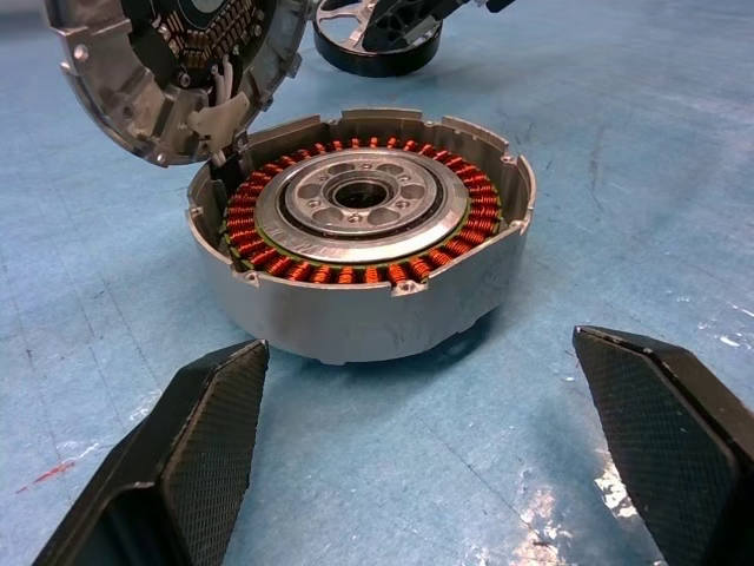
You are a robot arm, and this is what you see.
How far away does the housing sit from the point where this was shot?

approx. 113mm

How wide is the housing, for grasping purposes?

approx. 78mm

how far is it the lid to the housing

approx. 64mm

